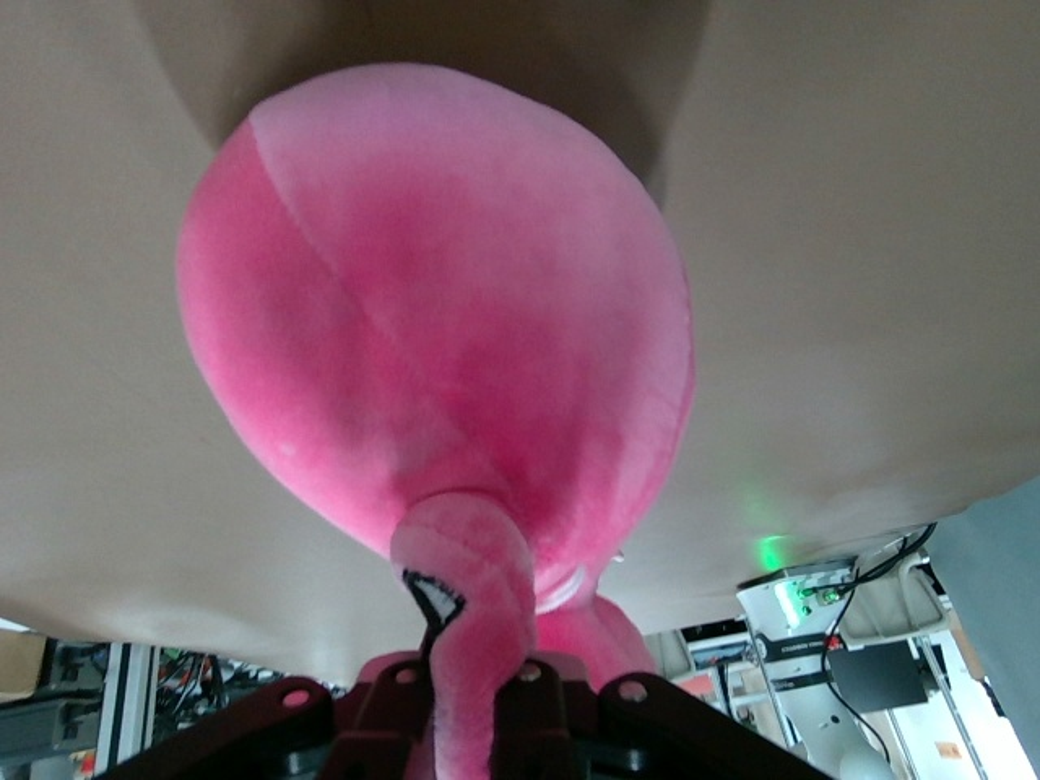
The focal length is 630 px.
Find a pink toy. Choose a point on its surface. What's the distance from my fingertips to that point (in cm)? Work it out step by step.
Where the fingertips would meet: pixel (482, 621), depth: about 16.4 cm
Pink toy: pixel (434, 299), depth: about 14.5 cm
Forward = object depth - fingertip depth = 14.5 - 16.4 = -1.9 cm
Right of the fingertips: about -1.0 cm
Down from the fingertips: about -8.1 cm
Straight-line distance = sqrt(forward^2 + right^2 + down^2) = sqrt((-1.9)^2 + (-1.0)^2 + (-8.1)^2) = 8.4 cm
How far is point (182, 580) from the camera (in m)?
0.600
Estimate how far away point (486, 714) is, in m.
0.114
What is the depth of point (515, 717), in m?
0.101
